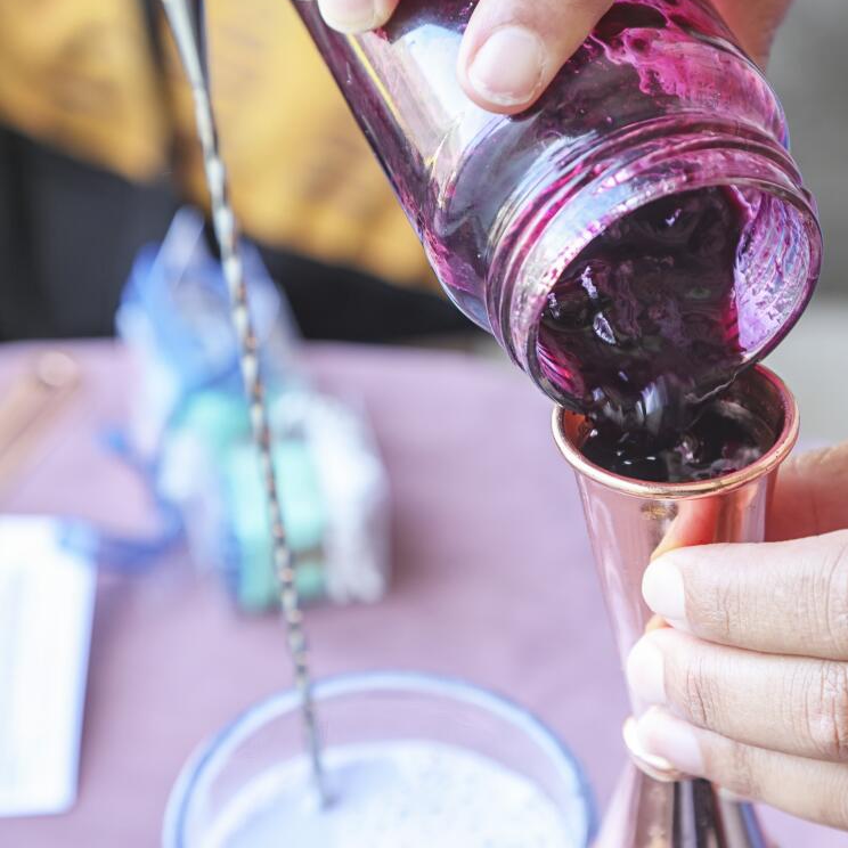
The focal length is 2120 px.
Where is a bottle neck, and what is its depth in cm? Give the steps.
Location: (645, 182)
Endpoints: (495, 255), (809, 201)
Apparent span = √((809 − 495)² + (255 − 201)²) = 319 px
True span ≈ 5.4 cm
Depth = focal length × true span / apparent span = 2120 × 5.4 / 319 = 35.9 cm
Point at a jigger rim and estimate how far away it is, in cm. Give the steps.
Location: (691, 487)
Endpoints: (570, 465), (795, 438)
Apparent span = √((795 − 570)² + (465 − 438)²) = 227 px
True span ≈ 3.9 cm
Depth = focal length × true span / apparent span = 2120 × 3.9 / 227 = 36.4 cm
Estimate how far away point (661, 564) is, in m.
0.383
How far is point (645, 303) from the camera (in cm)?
39.7
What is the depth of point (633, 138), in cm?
36.1
